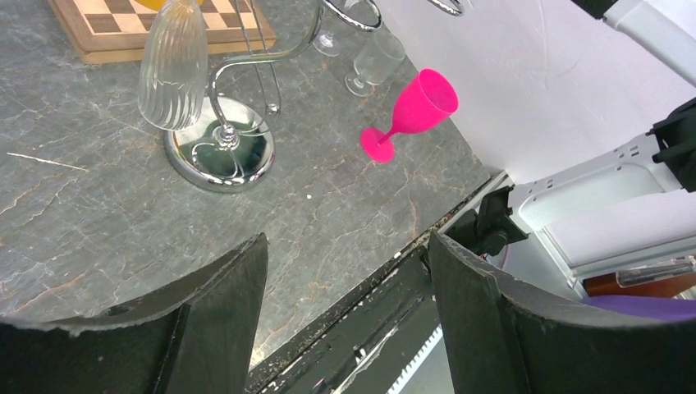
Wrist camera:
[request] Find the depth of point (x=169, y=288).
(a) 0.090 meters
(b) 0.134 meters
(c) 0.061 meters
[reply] (a)
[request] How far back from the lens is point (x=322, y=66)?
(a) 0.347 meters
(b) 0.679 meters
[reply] (b)
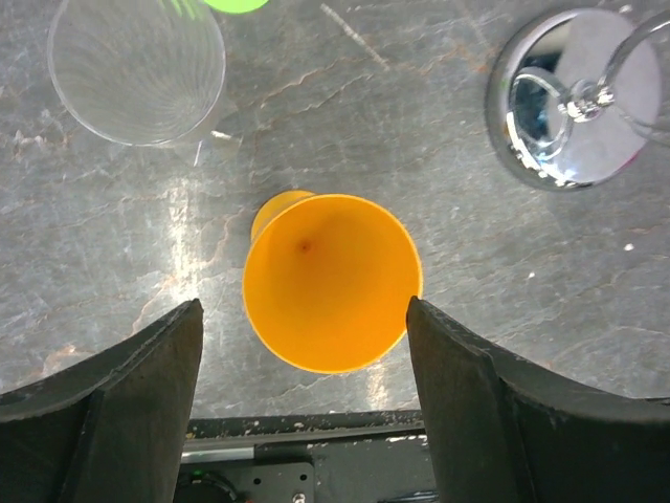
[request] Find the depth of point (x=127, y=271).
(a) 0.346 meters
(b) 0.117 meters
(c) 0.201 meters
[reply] (a)
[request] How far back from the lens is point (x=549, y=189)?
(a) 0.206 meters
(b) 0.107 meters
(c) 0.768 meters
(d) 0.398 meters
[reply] (d)
